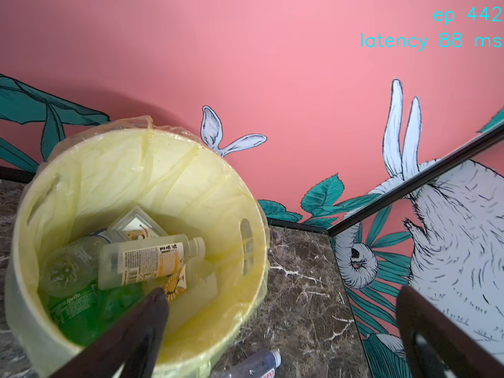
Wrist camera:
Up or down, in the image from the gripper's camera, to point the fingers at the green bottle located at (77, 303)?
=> down
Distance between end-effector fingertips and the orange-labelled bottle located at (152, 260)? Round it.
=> 0.34 meters
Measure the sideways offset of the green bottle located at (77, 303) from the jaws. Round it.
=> 0.30 meters to the left
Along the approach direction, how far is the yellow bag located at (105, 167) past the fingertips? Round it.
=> 0.22 meters
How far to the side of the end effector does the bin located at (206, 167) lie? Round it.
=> 0.12 meters to the left
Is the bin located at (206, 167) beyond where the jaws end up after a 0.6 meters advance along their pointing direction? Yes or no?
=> no
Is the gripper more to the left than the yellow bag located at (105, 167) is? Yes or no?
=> no
